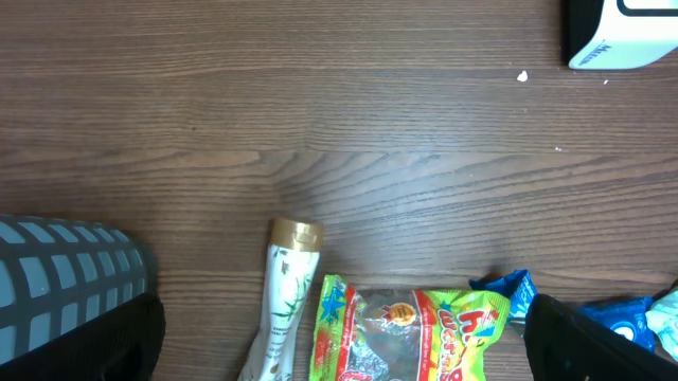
<question>How far should the end effector advance along its axis to be level with the blue packet near (620, 315), in metres? Digits only.</question>
<answer>0.166</answer>
<question>Which way should you move, and how far in each direction, so you point directly at the Haribo bag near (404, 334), in metres?</question>
<answer>right by 0.057, down by 0.177</answer>
<question>Exercise: find the lateral displacement from the fingertips to the tube. Measure in metres.</question>
<answer>left by 0.040</answer>
<question>How far is the tube beyond where the jaws currently end, along the gripper axis, in metres? Digits only.</question>
<answer>0.185</answer>
<question>Using the camera on the wrist, should the hand be nudged up or down to point right at the blue packet near (620, 315)?</question>
<answer>down</answer>
<question>If I'm looking through this camera, how far away is the Haribo bag, in metres? Digits only.</question>
<answer>0.306</answer>
<question>What side-to-side motion aligns the claw with the blue packet near (620, 315), in metres?</question>
<answer>right by 0.263</answer>
